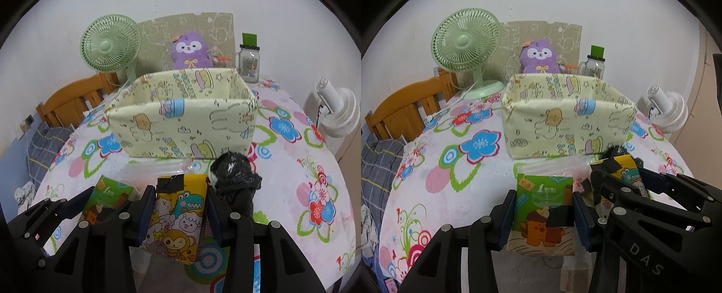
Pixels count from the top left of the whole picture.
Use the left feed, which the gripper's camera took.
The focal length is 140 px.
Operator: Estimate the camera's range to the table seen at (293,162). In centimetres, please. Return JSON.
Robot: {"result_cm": 17.2}
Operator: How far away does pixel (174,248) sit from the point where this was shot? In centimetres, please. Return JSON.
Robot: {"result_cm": 8.7}
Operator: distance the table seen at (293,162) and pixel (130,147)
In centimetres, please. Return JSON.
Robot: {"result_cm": 26.8}
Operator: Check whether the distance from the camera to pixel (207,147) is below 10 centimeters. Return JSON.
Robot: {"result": false}
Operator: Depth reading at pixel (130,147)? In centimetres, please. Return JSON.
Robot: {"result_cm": 20.6}
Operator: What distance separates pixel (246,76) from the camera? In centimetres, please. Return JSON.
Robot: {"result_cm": 38.4}
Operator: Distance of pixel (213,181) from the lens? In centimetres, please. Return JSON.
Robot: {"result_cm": 18.2}
